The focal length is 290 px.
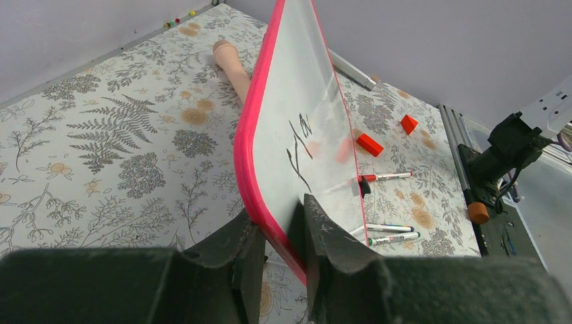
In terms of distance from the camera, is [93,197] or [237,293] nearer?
[237,293]

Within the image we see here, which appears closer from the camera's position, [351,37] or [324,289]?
[324,289]

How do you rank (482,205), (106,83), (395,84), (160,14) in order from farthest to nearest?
(395,84) > (160,14) > (482,205) > (106,83)

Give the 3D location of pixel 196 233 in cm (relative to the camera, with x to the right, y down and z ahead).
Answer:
(-10.4, 7.7, 33.0)

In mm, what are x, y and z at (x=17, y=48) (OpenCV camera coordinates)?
(-340, -146, 362)

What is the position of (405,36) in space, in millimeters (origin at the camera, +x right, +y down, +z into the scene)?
(321, -352, 785)

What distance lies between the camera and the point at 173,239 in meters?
0.315

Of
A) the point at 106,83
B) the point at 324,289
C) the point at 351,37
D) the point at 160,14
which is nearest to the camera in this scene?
the point at 324,289

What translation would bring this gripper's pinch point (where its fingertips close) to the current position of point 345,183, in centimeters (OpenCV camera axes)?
(5.8, -0.1, 13.1)

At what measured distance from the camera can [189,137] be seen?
16.74 inches

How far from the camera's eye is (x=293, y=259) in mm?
118

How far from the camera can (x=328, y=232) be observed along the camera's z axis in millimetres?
93

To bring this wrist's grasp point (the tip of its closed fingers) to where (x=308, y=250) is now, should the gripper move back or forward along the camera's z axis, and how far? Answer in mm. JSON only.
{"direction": "back", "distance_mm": 39}

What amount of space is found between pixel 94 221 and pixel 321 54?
295 millimetres

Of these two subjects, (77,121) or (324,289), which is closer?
(324,289)

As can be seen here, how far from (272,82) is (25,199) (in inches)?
11.89

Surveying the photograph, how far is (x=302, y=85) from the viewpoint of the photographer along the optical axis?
214 mm

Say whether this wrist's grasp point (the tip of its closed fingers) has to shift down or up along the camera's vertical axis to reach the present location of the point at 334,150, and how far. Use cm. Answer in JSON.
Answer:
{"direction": "up", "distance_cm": 3.3}

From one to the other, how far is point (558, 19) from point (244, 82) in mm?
767

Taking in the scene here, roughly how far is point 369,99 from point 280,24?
58.5 cm

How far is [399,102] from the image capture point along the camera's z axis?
0.787 m

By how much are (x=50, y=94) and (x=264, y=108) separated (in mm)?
410

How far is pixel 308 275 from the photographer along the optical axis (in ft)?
0.367

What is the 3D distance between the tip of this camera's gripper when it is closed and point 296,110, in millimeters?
64

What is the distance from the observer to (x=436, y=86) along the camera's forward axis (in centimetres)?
85.2

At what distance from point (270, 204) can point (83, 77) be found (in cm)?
46.4

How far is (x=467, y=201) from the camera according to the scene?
22.60 inches
